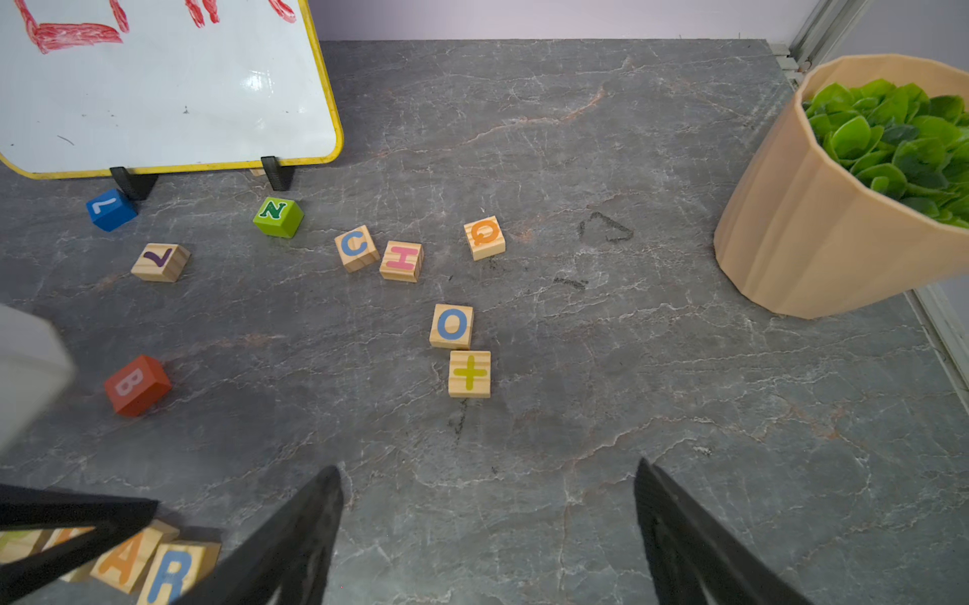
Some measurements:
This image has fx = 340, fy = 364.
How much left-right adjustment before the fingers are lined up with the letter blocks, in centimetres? Left by 21.5 centimeters
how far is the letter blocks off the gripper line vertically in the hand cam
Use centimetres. Down by 13.3 centimeters
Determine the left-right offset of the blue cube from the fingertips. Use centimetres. Left by 36.1 centimeters
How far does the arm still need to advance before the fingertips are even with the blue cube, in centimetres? 25.9 centimeters
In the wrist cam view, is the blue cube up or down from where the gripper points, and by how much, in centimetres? Up by 1.1 centimeters
